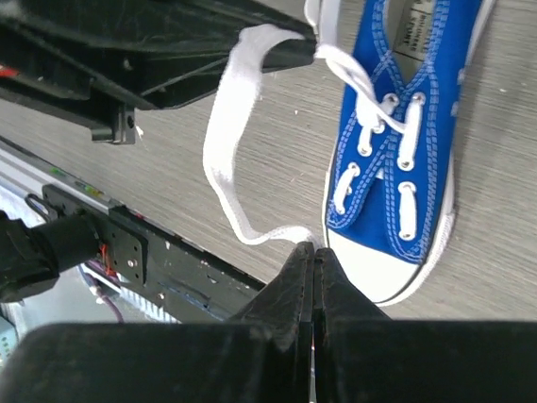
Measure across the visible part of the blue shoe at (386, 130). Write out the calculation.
Real span ≈ 6.9 cm
Edges: (341, 121), (452, 143)
Span in pixels = √((452 - 341)² + (143 - 121)²) = 113 px
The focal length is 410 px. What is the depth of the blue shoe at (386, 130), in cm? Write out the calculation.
Distance from the camera = focal length · real span / span in pixels = 410 · 6.9 / 113 = 25.0 cm
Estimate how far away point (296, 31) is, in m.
0.178
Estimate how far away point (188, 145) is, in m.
0.391
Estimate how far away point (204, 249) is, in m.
0.445
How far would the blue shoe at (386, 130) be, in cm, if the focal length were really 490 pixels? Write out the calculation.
Distance from the camera = focal length · real span / span in pixels = 490 · 6.9 / 113 = 29.9 cm
